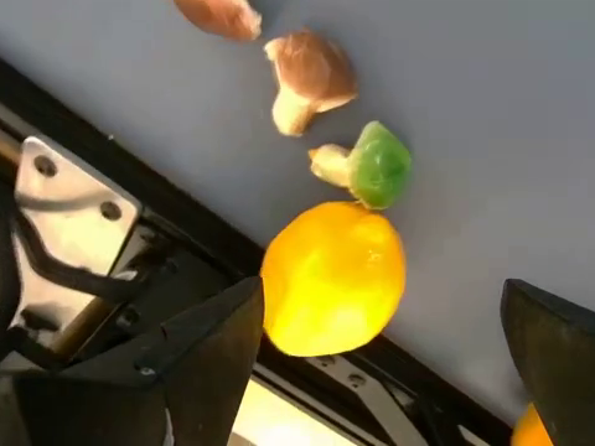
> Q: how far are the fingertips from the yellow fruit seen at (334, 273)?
0.8 inches from the fingertips.
